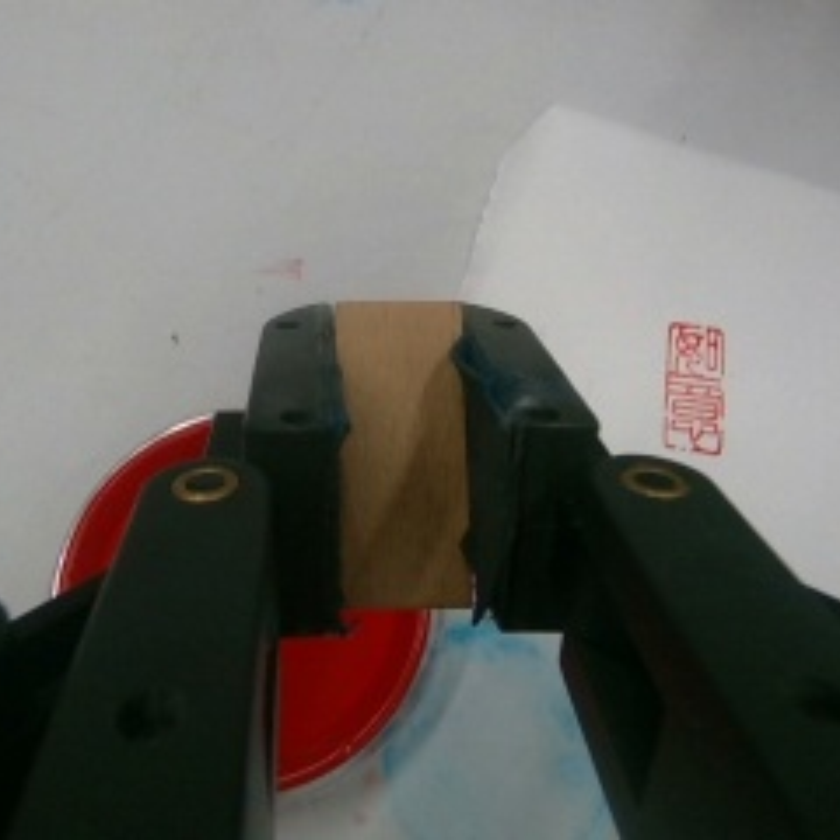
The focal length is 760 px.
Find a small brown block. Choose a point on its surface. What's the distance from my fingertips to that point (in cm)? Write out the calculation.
Where the fingertips would meet: pixel (384, 387), depth ≈ 10.8 cm
Small brown block: pixel (404, 463), depth ≈ 9.9 cm
Ahead = object depth - fingertip depth = 9.9 - 10.8 = -0.9 cm
Right of the fingertips ≈ 0.2 cm
Down from the fingertips ≈ 1.0 cm
Total distance = sqrt(ahead^2 + right^2 + down^2) = sqrt((-0.9)^2 + 0.2^2 + 1.0^2) = 1.4 cm
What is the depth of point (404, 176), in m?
0.20
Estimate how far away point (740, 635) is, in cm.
5.8
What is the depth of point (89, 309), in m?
0.19
